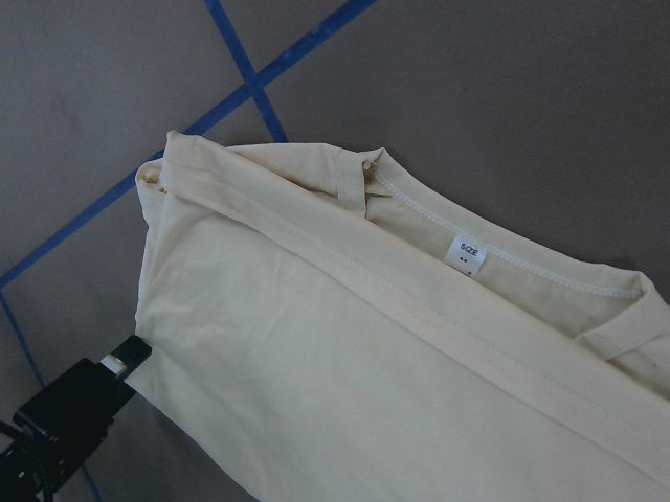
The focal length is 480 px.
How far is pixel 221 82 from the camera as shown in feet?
1.073

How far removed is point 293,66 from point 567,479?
0.292 meters

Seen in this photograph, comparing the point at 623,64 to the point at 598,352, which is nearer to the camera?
the point at 623,64

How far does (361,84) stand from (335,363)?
183 millimetres

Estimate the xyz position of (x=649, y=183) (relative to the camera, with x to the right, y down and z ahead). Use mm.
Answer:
(151, -32, 232)

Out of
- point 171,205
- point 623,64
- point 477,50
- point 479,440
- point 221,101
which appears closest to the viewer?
point 623,64

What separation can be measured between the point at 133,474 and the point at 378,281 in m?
0.347

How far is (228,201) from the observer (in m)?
0.341

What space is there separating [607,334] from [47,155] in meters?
0.450

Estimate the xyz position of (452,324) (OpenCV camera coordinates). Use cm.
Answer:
(6.8, 4.4, 28.5)

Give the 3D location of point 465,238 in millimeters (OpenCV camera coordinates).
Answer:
(74, -6, 276)

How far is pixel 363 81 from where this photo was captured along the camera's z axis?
28.4 cm

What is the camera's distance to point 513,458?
0.934 ft

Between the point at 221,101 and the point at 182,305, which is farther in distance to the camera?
the point at 182,305

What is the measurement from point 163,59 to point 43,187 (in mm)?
188

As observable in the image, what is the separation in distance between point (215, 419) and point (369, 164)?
0.838 feet

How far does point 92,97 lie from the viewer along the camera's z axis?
384 mm

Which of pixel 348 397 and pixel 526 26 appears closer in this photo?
pixel 526 26

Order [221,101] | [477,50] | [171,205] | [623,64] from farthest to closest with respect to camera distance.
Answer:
[171,205]
[221,101]
[477,50]
[623,64]

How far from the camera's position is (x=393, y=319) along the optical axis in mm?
305

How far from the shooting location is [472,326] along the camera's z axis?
27.9 cm

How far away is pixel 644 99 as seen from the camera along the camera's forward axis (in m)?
0.226

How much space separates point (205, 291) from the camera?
0.372 meters
